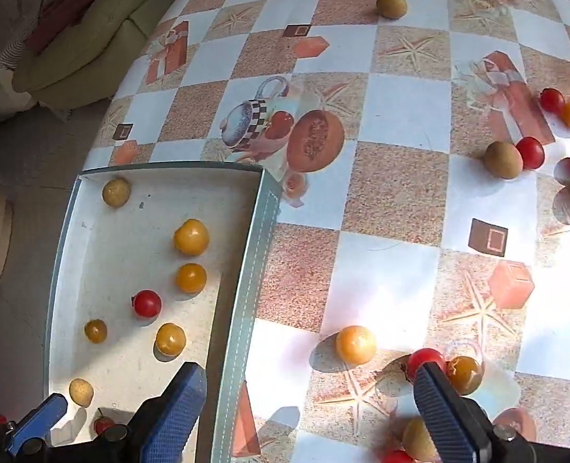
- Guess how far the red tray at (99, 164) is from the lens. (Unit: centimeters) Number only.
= Can't see any red tray
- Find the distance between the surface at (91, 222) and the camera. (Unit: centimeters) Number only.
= 29.0
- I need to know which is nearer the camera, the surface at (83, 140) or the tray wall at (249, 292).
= tray wall at (249, 292)
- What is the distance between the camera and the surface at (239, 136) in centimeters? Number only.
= 25.2
